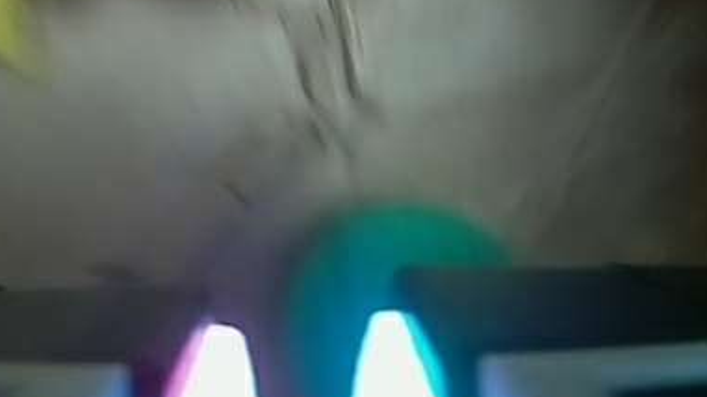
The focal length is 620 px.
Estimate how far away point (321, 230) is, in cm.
11.6
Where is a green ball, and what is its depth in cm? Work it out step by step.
Location: (338, 284)
Edge pixels: (295, 372), (446, 213)
Size in pixels = √((446 − 295)² + (372 − 213)²) = 219 px
Physical size ≈ 4.3 cm
Distance from the camera = focal length × physical size / size in pixels = 620 × 4.3 / 219 = 12.2 cm
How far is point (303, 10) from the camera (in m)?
0.111
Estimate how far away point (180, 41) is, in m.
0.110
